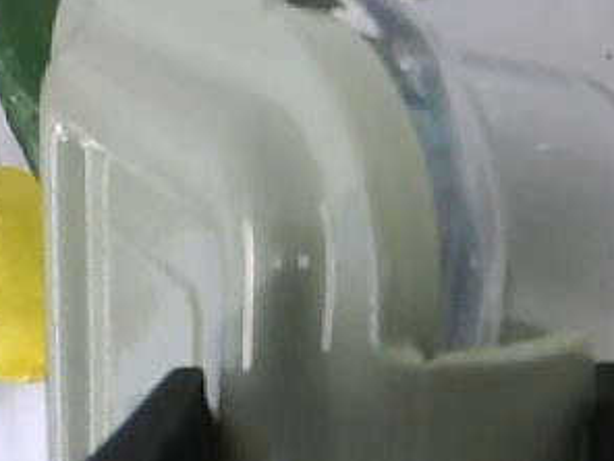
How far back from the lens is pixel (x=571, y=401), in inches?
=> about 3.9 inches
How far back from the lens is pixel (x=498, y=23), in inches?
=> about 6.4 inches
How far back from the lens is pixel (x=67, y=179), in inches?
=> about 6.1 inches
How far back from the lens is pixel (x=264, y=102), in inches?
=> about 4.1 inches
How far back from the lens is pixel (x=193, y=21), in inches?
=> about 4.7 inches
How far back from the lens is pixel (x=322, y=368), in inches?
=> about 3.8 inches
